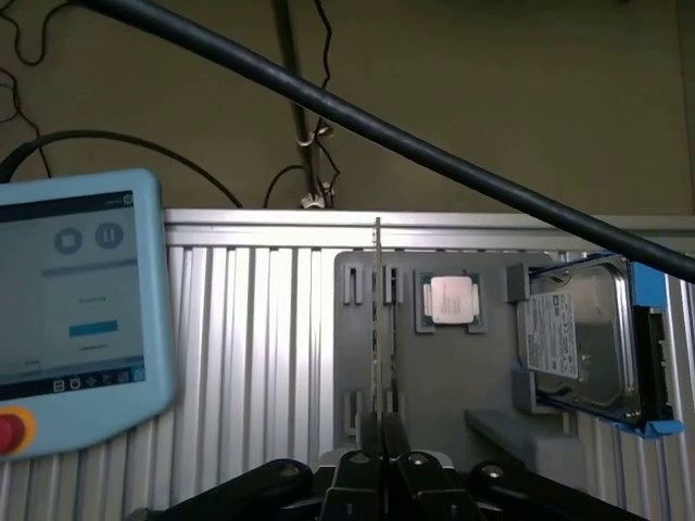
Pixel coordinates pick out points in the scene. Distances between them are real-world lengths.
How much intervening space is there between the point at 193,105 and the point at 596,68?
132.2cm

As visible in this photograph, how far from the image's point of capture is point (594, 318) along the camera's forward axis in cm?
27.4

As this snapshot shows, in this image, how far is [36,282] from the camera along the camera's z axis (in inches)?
14.11

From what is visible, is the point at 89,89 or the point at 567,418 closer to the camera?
the point at 567,418

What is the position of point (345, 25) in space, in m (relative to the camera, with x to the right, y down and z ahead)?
(-0.003, -0.796, 1.405)

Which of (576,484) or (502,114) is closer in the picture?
(576,484)

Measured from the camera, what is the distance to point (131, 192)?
14.47 inches

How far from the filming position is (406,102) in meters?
1.357

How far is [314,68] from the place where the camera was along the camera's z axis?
1.371 meters

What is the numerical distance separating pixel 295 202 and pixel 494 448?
100.6 cm

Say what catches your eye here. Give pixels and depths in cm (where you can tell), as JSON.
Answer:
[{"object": "processor chip", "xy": [454, 300], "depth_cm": 38.0}, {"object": "ram", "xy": [377, 326]}, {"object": "grey parts tray", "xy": [434, 370], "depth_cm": 38.3}, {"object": "hard drive", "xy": [575, 337], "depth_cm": 29.6}, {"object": "thick black cable", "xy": [434, 152]}, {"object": "teach pendant", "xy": [75, 304], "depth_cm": 35.6}]

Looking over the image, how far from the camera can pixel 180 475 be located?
369mm

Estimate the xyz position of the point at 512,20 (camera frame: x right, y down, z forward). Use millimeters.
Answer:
(560, -832, 1432)

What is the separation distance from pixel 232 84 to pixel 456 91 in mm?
716

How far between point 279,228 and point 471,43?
1.310 meters

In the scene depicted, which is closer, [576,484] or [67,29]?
[576,484]

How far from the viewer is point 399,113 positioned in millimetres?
1348

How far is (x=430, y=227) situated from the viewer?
414 millimetres
